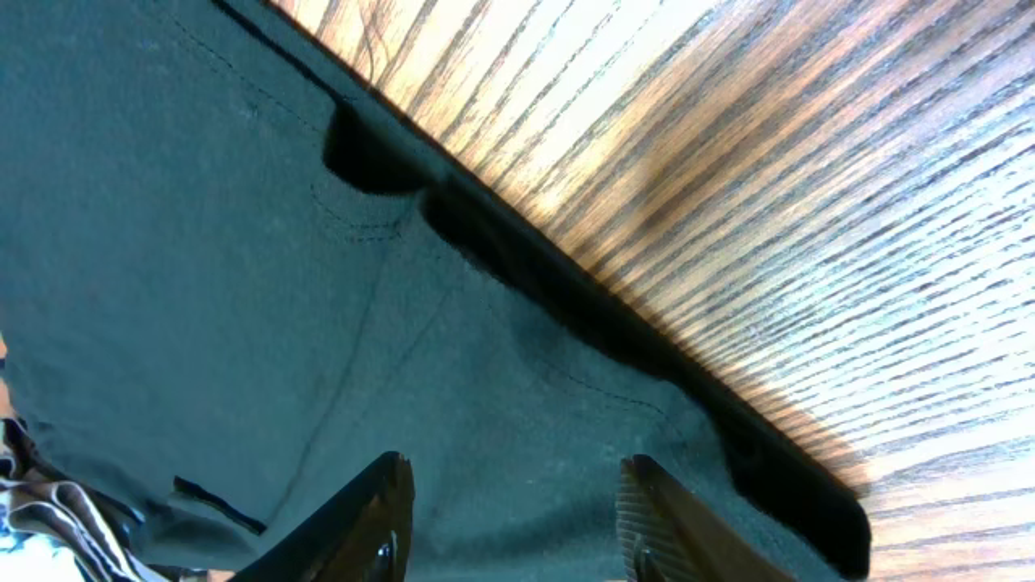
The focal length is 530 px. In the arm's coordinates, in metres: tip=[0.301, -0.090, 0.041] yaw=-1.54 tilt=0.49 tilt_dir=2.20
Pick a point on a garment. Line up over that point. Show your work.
Garment: at (261, 337)
Going straight down, the gripper lands at: (592, 315)
Gap right in the picture: about -0.132 m
Gap up in the picture: about -0.062 m
Picture right, in the arm's axes = (cos(yaw), sin(yaw)) = (cos(-1.54), sin(-1.54)) = (0.031, -1.000)
Picture up, in the arm's axes = (-sin(yaw), cos(yaw)) = (1.000, 0.031)
Move = gap right * picture right + gap up * picture up = -0.132 * (0.031, -1.000) + (-0.062) * (1.000, 0.031) = (-0.066, 0.130) m
Target = tip + move = (0.301, -0.090) + (-0.066, 0.130) = (0.235, 0.040) m
Distance to move = sqrt((-0.066)^2 + 0.130^2) = 0.146 m
Lined up to begin with (within 0.02 m)? 0.146 >= 0.02, so no
